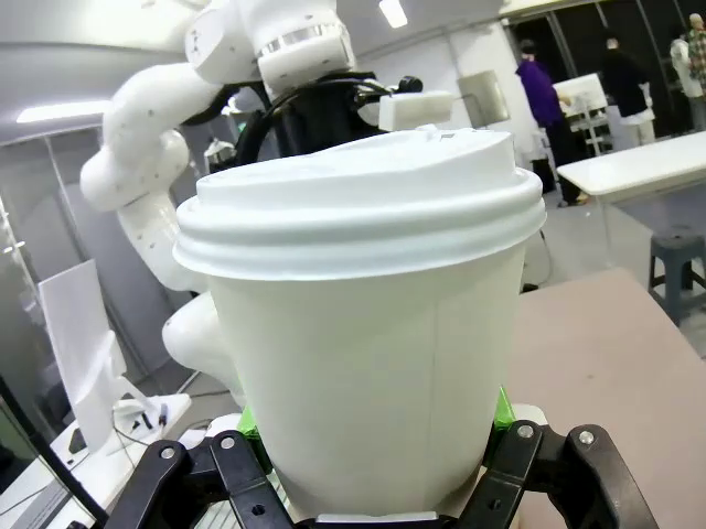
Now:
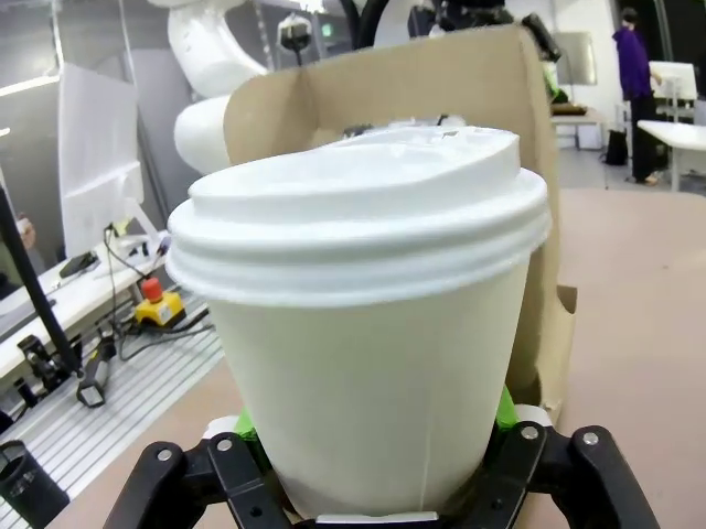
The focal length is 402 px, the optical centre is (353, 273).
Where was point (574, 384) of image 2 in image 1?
[525, 509]
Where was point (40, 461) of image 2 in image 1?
out of view
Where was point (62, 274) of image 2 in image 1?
[71, 450]
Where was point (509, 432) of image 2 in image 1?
on the gripper
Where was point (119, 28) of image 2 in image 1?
[50, 167]
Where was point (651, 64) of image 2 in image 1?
[557, 87]
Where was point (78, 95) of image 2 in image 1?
[57, 306]
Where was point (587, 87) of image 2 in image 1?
[501, 123]
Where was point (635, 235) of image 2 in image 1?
[566, 346]
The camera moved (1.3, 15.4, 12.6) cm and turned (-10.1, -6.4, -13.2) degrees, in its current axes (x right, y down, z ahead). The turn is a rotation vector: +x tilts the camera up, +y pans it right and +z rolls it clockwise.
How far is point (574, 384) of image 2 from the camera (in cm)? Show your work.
In image 1: (525, 509)
Lens distortion: too large to triangulate
Estimated depth ≈ 25.1 cm
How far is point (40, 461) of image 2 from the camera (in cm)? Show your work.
In image 1: out of view, so can't triangulate
Estimated depth ≈ 43.4 cm
